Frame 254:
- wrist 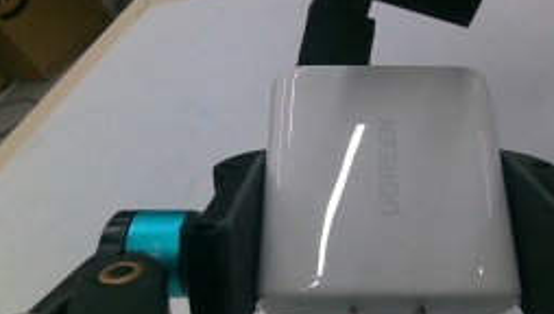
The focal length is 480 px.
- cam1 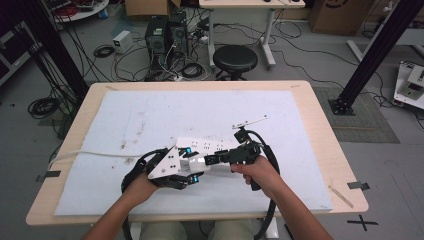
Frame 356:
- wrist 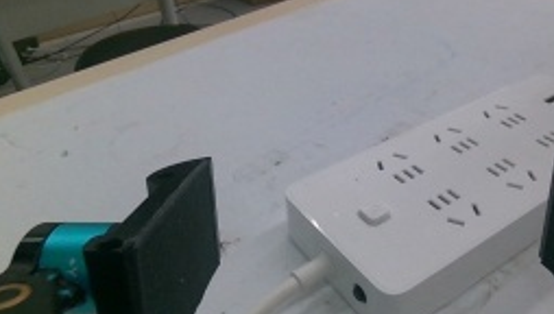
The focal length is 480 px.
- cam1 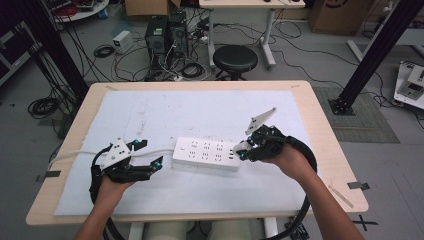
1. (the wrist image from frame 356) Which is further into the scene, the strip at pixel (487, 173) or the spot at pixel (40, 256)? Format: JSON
{"estimate": "strip at pixel (487, 173)"}
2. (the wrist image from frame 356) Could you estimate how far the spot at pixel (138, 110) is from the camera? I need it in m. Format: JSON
{"estimate_m": 0.39}
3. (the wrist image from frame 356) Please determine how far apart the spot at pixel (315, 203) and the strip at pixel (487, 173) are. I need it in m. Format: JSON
{"estimate_m": 0.09}
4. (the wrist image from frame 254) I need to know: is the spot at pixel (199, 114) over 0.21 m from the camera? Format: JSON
{"estimate": true}
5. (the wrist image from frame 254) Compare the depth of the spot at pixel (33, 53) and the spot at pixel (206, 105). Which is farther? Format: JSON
{"estimate": "spot at pixel (33, 53)"}
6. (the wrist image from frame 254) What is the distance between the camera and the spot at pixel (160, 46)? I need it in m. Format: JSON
{"estimate_m": 0.51}
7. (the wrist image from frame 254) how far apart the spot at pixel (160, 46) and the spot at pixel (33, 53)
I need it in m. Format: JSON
{"estimate_m": 2.10}
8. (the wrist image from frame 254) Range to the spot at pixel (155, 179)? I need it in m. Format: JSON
{"estimate_m": 0.35}
